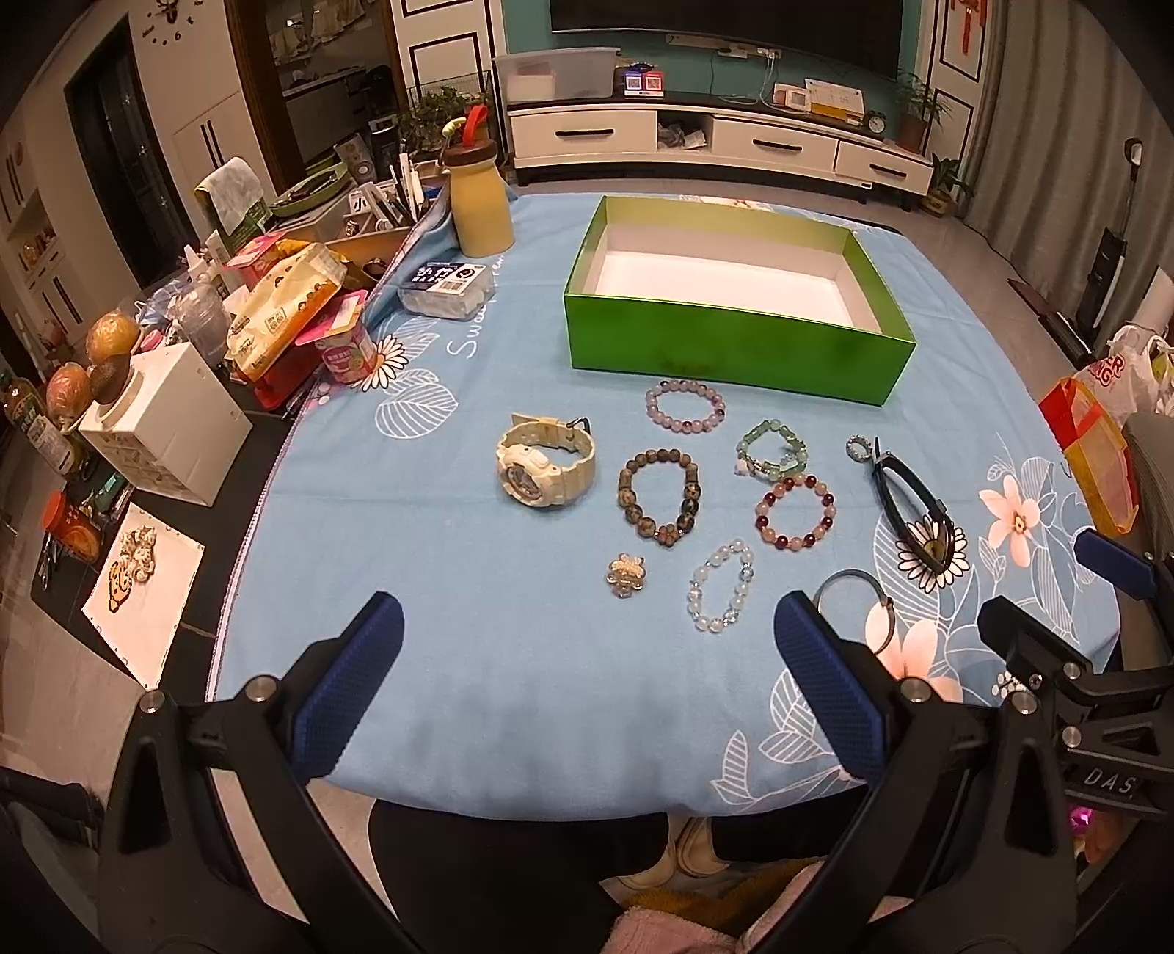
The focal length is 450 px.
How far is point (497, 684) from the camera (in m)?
0.23
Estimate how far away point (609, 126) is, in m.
1.46
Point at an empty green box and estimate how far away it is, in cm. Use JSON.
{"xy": [734, 352], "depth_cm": 32.0}
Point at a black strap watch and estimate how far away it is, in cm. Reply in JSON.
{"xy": [910, 505], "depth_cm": 27.3}
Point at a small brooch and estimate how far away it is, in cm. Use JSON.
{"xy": [626, 575], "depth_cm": 25.1}
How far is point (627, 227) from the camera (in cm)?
44.4
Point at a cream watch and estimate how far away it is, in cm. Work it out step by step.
Location: (543, 466)
Endpoints: (497, 458), (596, 467)
Apparent size = sqrt((596 - 497)^2 + (467 - 458)^2) = 99 px
True size: about 6.1 cm
Distance from the camera = focal length * true size / apparent size = 450 * 6.1 / 99 = 27.7 cm
